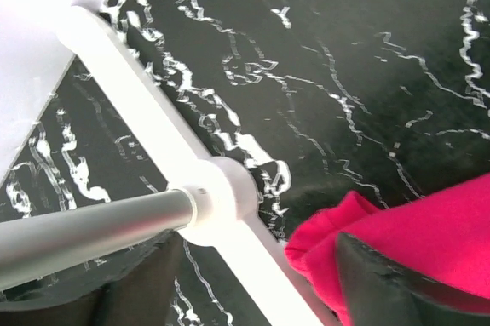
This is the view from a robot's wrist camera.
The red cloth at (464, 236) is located 0.082 m from the end effector's fingertips.
